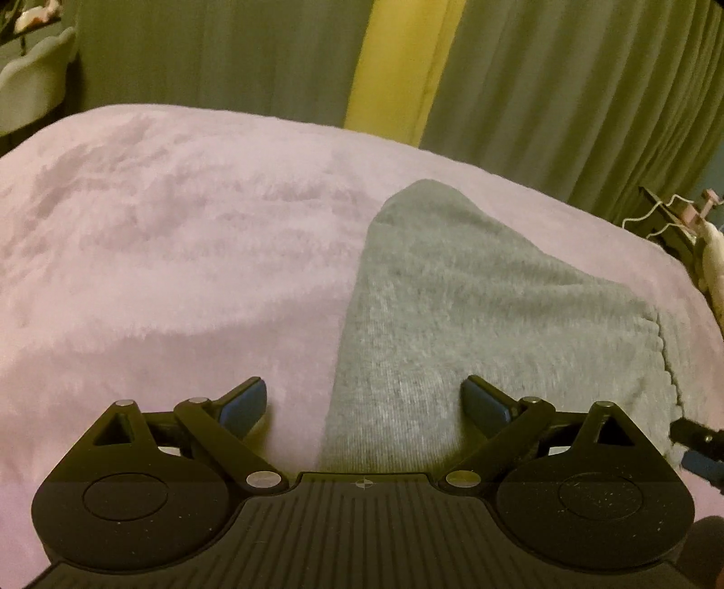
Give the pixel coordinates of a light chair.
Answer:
[32,82]

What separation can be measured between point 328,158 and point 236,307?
25.3 centimetres

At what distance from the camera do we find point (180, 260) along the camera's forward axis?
244 millimetres

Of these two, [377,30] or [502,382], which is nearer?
[502,382]

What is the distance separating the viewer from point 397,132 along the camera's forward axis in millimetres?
1060

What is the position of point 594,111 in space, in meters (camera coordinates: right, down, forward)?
(0.902, -0.698, 0.881)

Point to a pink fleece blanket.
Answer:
(159, 254)

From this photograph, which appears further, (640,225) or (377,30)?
(640,225)

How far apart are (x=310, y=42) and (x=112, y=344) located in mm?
1065

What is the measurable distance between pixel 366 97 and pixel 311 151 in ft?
2.441

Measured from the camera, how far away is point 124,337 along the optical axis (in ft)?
0.607

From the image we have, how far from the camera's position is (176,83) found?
0.921m

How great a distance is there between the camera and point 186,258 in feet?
0.811

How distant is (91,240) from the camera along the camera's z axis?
0.231m

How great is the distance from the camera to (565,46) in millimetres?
731

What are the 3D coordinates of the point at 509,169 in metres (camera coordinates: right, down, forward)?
(0.593, -0.491, 1.140)

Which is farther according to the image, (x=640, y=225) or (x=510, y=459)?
(x=640, y=225)

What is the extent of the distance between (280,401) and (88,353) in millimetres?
138

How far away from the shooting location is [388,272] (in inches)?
8.20

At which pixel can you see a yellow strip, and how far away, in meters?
(398, 68), 0.884 meters
